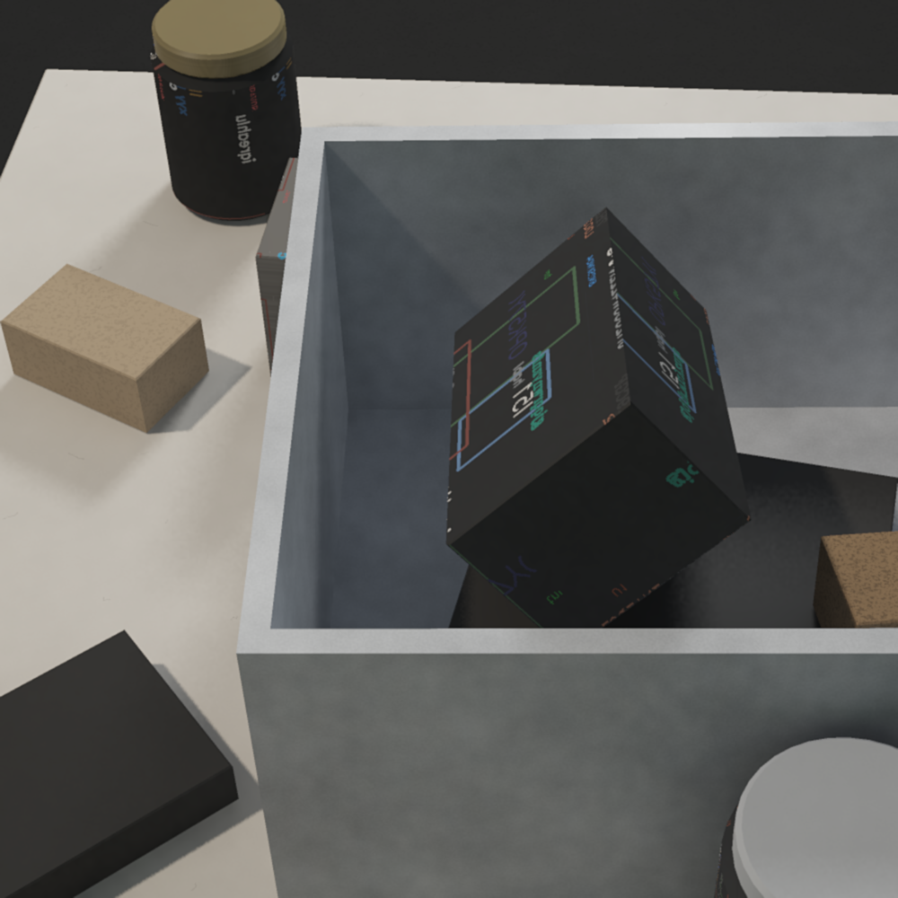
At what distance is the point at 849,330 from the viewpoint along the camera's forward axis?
35.94 inches

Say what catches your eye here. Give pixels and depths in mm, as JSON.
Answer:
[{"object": "jar", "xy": [226, 103], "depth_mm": 1009}]

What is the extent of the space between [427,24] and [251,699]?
6.684 feet

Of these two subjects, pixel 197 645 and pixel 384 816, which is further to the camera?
pixel 197 645

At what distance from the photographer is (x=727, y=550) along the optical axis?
0.787m

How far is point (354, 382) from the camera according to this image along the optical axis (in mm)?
944

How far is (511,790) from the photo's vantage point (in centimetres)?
69.1

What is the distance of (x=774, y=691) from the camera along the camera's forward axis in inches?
25.43

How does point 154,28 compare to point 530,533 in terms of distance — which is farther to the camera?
point 154,28

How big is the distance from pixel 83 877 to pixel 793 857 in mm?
302

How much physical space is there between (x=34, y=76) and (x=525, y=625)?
6.346 feet

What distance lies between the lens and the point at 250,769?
2.653ft

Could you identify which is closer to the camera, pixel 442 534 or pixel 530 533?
pixel 530 533

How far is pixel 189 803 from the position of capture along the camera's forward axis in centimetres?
77.7

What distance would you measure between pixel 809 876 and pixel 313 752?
18.1 centimetres

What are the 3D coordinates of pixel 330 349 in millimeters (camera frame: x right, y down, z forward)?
(-54, -46, 866)

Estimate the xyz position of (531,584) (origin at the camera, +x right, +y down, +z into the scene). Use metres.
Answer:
(0.030, 0.049, 0.682)

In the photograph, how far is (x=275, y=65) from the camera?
3.329 feet
